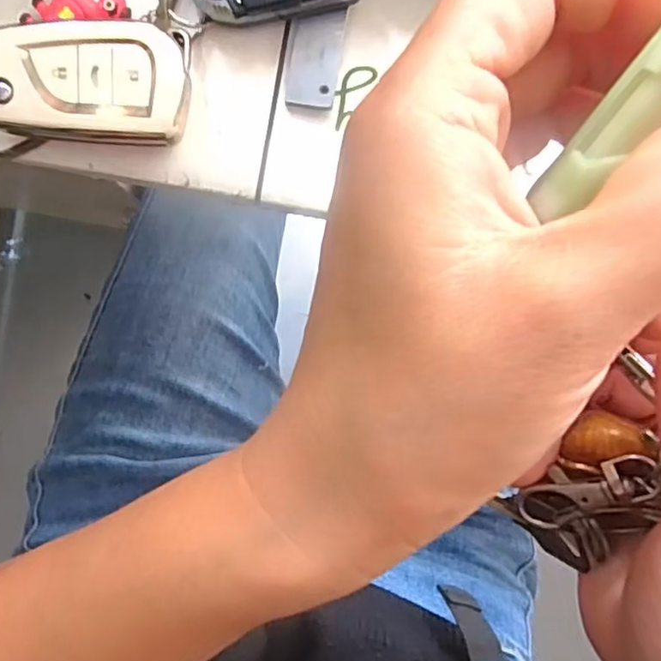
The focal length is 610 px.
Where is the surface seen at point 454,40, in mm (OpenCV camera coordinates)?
(20, -47, 98)

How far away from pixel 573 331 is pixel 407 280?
0.99 inches

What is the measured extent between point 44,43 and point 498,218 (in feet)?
0.545

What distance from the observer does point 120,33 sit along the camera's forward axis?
19.0 centimetres

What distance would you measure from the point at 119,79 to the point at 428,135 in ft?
0.454

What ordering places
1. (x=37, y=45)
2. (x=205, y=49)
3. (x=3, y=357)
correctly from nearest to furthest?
(x=37, y=45) → (x=205, y=49) → (x=3, y=357)

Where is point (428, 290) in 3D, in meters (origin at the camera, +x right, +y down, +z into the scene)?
(0.015, -0.007, 0.097)

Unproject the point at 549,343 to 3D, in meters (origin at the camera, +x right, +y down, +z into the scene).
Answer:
(0.032, 0.002, 0.092)

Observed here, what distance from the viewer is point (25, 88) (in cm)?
18.8

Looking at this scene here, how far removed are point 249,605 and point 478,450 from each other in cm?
5.5

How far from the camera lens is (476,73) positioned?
98 mm

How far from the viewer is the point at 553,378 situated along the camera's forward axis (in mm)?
94

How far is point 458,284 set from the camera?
0.315ft

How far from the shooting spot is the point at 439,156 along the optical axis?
0.096 meters

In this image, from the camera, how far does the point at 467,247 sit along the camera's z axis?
9.7cm

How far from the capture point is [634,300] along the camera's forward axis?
0.294 feet

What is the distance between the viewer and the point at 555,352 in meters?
0.092

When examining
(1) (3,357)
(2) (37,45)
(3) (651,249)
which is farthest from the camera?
(1) (3,357)

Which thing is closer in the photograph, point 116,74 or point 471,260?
point 471,260

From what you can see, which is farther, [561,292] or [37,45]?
[37,45]

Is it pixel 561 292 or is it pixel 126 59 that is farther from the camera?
pixel 126 59

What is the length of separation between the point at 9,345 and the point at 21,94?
0.840 metres
